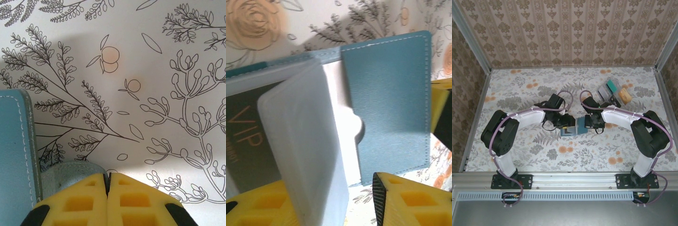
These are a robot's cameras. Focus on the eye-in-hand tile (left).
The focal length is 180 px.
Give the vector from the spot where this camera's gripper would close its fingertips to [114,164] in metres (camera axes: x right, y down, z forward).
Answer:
(0.004, -0.005, 0.016)

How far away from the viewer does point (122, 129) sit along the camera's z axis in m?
0.104

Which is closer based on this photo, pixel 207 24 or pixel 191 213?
pixel 207 24

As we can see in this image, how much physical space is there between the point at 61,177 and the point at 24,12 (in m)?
0.092

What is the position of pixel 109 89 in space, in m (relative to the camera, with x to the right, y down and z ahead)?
(-0.002, -0.013, 0.100)

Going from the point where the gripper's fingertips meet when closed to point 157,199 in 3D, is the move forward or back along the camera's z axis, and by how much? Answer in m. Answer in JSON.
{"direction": "back", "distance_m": 0.027}

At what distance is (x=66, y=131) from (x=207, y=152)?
81 mm

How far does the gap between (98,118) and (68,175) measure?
3.7 centimetres

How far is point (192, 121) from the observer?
0.101m

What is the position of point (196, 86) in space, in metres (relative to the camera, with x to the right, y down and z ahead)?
(0.044, -0.014, 0.097)

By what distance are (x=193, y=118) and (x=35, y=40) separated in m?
0.095

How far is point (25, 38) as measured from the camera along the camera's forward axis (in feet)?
0.316

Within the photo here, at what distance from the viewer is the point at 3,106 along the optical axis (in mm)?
72

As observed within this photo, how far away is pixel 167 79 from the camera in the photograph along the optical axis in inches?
3.84

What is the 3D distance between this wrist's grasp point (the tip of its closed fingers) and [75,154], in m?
0.027

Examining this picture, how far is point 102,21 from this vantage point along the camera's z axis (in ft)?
0.305

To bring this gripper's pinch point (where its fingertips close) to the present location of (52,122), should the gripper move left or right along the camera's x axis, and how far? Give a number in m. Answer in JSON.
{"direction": "left", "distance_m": 0.032}

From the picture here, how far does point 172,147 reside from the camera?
10.5cm

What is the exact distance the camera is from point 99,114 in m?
0.103

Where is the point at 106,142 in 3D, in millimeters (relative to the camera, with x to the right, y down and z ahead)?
(-4, 17, 106)

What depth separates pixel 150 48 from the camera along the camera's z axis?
95 mm

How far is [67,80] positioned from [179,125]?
6.6 centimetres

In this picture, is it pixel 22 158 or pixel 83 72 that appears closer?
pixel 22 158

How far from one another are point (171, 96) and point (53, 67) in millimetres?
66

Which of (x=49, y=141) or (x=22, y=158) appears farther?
(x=49, y=141)
